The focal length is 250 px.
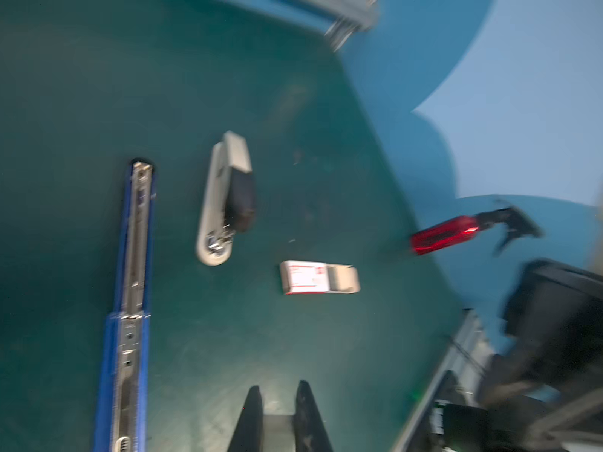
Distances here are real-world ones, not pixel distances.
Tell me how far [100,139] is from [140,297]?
0.159 metres

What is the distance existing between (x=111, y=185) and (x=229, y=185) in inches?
4.65

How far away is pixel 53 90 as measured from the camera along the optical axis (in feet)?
0.755

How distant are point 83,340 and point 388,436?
1.273ft

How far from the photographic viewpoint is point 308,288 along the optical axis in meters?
0.327

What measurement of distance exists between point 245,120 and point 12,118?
24.8cm

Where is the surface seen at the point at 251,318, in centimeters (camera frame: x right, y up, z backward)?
(-5.8, -9.9, -27.7)

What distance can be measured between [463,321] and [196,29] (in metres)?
0.727

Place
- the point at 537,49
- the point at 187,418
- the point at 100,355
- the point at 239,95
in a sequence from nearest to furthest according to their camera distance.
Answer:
1. the point at 100,355
2. the point at 187,418
3. the point at 239,95
4. the point at 537,49

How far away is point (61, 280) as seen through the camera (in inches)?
7.24

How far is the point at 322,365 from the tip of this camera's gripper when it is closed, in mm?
254

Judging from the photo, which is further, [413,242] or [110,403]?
[413,242]

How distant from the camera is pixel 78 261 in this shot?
19.5 cm

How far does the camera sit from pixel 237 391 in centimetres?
24.0

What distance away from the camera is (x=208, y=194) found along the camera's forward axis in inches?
11.35

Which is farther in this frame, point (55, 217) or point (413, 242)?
point (413, 242)

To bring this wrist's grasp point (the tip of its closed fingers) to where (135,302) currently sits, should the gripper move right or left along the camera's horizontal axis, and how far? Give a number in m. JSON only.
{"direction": "left", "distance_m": 0.127}

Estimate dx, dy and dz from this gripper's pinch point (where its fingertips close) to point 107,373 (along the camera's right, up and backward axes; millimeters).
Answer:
(-140, -48, -84)

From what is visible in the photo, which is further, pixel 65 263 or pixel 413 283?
pixel 413 283

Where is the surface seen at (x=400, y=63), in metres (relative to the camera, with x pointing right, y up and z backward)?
(0.209, 0.324, -0.602)

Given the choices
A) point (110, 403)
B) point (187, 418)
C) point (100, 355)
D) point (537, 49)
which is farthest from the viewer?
point (537, 49)

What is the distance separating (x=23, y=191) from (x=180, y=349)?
7.17 inches

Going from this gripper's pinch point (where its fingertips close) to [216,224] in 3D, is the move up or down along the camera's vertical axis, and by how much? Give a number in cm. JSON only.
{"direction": "up", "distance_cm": 5.9}

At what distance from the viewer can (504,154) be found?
0.534 meters

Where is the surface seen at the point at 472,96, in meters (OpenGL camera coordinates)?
(0.324, 0.229, -0.545)

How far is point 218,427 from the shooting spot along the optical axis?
21.8 centimetres

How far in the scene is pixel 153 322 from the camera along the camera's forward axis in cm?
21.5
